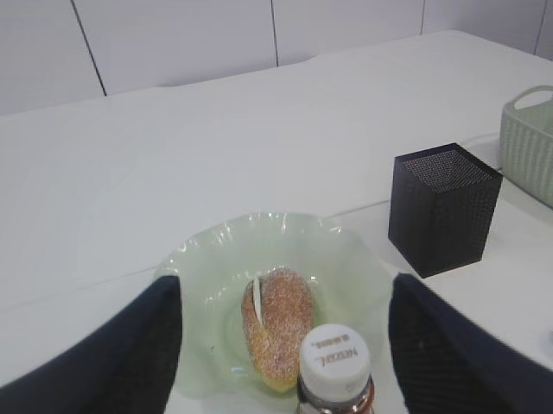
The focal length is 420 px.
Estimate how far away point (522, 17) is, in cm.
112.4
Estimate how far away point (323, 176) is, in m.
0.609
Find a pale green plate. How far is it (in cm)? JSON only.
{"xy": [346, 277], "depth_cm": 41.2}
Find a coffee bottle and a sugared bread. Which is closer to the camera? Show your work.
Coffee bottle: at (335, 372), depth ~ 18.5 cm
Sugared bread: at (276, 323), depth ~ 33.6 cm
Compare the depths: 18.5 < 33.6
Answer: coffee bottle
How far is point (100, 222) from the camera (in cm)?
56.7
